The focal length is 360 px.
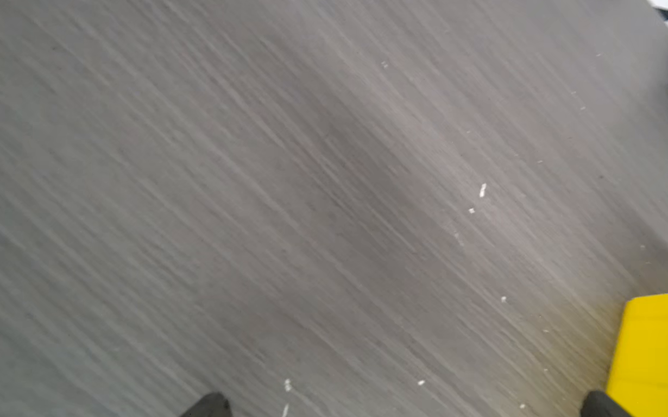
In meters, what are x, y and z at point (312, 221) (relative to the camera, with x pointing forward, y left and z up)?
(0.192, 0.010, -0.007)

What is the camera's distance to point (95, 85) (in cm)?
18.4

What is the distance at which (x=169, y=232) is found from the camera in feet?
0.567

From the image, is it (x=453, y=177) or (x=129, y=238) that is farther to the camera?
(x=453, y=177)

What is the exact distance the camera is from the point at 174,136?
7.34 inches

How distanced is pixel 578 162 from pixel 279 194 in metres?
0.237

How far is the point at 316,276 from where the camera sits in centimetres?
18.4

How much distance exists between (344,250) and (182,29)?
13.6cm

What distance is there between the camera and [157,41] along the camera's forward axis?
199mm

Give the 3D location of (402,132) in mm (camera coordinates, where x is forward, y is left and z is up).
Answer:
(225, -44, 44)

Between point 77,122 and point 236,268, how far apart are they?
3.50 inches

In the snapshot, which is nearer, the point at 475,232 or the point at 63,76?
the point at 63,76

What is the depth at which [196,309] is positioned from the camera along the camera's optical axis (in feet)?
0.545

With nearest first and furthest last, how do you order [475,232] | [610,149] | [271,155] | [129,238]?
[129,238] < [271,155] < [475,232] < [610,149]

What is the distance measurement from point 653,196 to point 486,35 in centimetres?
20.3

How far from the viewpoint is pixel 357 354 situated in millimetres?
178

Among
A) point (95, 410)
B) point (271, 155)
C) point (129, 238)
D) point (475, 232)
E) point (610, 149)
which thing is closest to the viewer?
point (95, 410)

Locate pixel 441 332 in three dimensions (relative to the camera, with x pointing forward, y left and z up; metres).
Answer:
(0.193, -0.060, -0.064)

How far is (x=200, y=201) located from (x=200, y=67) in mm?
68

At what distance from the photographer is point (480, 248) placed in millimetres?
217

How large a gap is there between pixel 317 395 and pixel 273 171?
4.09 inches

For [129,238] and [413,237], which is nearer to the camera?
[129,238]

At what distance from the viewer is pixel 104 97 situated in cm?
18.4
